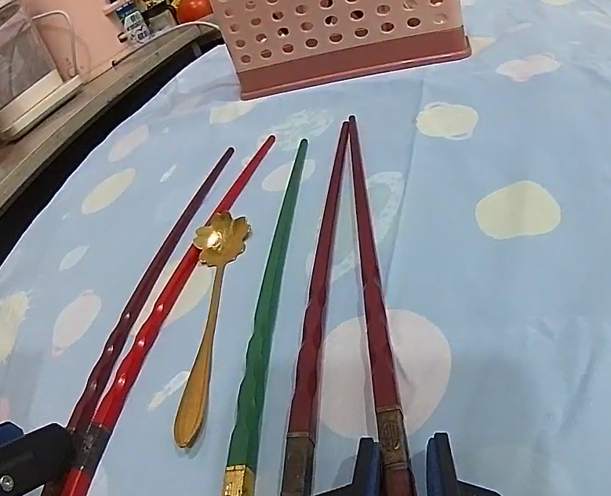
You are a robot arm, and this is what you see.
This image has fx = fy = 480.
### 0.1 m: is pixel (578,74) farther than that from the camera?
yes

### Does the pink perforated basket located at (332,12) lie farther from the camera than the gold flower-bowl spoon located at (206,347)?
yes

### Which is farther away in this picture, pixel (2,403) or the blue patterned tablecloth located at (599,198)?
pixel (2,403)

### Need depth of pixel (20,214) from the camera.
0.442 m

